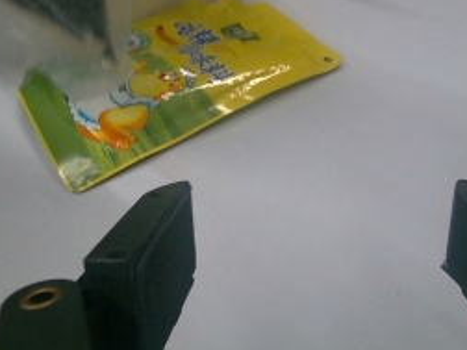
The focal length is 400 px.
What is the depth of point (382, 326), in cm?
16.7
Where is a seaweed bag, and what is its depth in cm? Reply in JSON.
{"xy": [219, 52], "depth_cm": 28.2}
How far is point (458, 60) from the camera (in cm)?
29.4
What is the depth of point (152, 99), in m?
0.25
